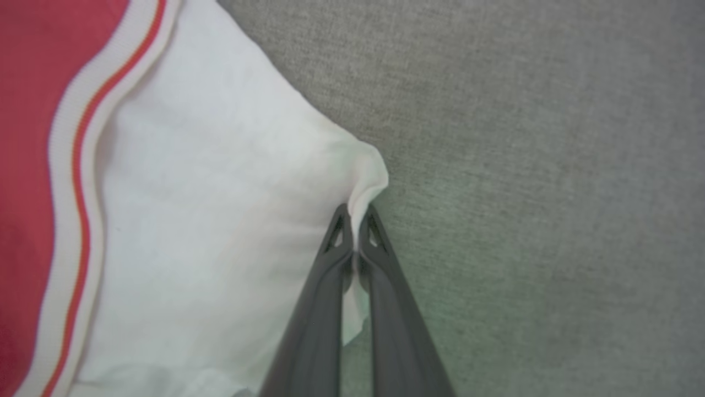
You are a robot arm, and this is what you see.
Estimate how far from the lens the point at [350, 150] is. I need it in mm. Close to 96 mm.
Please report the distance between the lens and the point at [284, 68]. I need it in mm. Approximately 94 mm.
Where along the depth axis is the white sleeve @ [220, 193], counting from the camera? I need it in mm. It's roughly 96 mm from the lens.
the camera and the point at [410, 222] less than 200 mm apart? Yes
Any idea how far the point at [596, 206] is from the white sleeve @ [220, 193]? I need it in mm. Just about 146 mm.
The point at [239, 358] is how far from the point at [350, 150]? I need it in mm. Straight line: 90 mm.
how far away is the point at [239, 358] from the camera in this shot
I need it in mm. It's 102 mm away.
